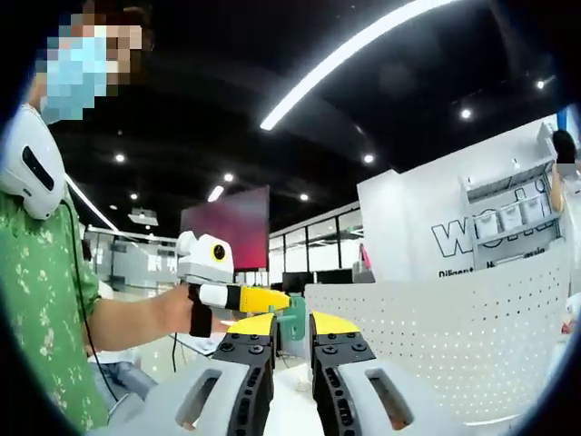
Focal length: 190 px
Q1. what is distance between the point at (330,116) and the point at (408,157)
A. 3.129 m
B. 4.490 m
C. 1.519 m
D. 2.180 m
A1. C

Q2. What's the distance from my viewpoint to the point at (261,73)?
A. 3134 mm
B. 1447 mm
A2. B

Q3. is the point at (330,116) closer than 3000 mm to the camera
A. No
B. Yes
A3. B

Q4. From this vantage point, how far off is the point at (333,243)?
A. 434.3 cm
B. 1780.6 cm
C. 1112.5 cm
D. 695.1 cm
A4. A

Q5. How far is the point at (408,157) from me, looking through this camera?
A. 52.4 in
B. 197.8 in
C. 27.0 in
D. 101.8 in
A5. D

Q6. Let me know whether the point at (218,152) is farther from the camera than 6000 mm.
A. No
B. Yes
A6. A

